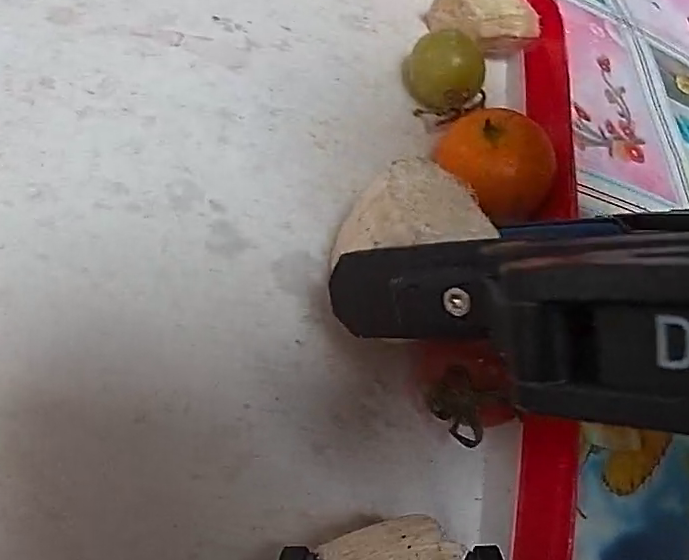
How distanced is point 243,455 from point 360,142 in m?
0.100

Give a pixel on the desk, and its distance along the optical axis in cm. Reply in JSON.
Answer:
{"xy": [680, 80], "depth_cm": 30.7}

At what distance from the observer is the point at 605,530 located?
15.5cm

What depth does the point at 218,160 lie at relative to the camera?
0.527ft

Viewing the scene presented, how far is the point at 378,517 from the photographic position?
13.1 centimetres

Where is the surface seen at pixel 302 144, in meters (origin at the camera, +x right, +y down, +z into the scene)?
(-0.012, -0.039, 0.174)

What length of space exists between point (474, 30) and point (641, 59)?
0.147 metres

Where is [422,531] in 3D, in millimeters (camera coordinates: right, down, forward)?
(15, 47, 109)

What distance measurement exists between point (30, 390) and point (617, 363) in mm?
111

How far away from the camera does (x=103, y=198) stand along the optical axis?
14.3 centimetres

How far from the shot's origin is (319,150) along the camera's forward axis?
6.90 inches

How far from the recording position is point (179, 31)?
17.9cm

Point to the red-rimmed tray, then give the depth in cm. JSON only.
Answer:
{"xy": [550, 80], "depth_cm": 21.0}

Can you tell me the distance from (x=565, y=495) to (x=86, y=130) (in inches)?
5.85

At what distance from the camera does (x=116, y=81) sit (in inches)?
6.35

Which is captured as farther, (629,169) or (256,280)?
(629,169)

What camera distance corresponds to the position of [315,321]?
149 mm

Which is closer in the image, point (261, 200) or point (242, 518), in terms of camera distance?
point (242, 518)

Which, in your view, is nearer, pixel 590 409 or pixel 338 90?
pixel 590 409
